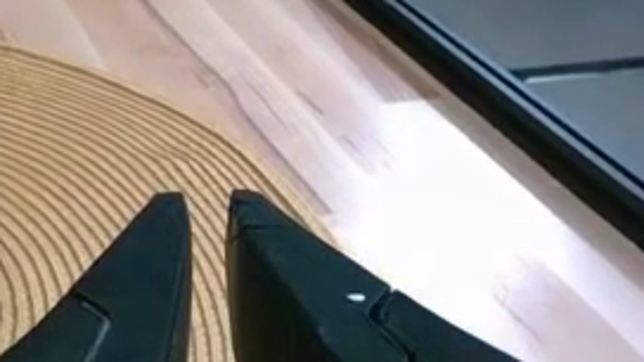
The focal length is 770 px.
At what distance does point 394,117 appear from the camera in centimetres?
42.2

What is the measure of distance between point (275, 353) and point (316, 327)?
0.046 feet

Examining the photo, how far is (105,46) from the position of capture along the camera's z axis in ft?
1.308

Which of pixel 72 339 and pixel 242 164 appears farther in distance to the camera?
pixel 242 164

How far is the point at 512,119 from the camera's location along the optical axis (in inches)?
17.00

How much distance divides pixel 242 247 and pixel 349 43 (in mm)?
394

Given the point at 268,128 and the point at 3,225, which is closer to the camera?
the point at 3,225

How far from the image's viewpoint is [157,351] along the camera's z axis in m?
0.064

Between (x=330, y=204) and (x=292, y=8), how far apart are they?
18.7cm

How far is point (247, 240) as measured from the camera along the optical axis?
0.091 m

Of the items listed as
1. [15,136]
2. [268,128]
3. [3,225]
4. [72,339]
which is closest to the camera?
[72,339]

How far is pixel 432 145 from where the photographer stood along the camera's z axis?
0.409 metres

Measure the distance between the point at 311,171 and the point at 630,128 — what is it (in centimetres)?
215.0

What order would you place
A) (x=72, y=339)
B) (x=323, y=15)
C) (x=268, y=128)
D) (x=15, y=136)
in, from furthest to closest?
(x=323, y=15), (x=268, y=128), (x=15, y=136), (x=72, y=339)

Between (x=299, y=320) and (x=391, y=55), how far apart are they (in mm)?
411

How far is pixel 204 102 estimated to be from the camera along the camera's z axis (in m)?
0.382

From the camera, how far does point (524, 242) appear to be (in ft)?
1.207

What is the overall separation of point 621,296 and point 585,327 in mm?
32

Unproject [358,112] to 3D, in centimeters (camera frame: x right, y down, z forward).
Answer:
(1.7, -3.6, 41.7)

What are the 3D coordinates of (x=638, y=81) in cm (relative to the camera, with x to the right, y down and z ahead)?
(94.4, -31.5, 260.4)

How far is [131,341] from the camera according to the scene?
6.5cm

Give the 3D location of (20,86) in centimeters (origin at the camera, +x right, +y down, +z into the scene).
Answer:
(-14.4, -4.5, 35.0)

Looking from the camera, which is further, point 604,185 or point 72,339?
point 604,185
